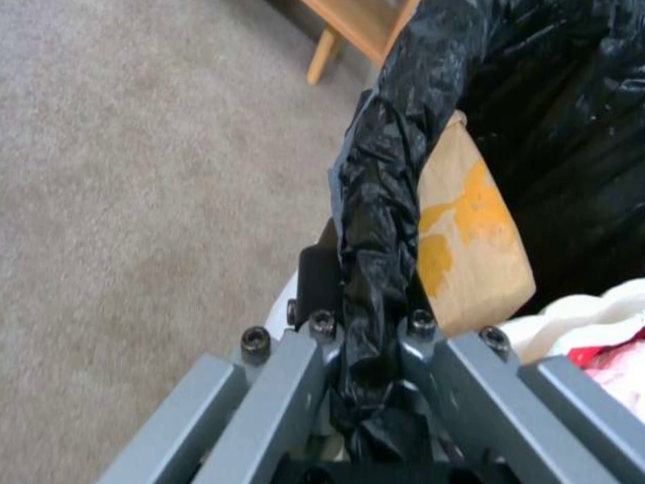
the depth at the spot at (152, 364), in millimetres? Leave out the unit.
450
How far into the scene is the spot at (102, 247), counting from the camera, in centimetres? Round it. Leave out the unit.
48
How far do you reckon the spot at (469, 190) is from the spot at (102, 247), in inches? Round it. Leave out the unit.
20
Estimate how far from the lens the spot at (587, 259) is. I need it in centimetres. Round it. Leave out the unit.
20
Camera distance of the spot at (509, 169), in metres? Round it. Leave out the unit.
0.20
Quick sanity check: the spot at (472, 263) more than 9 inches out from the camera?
No
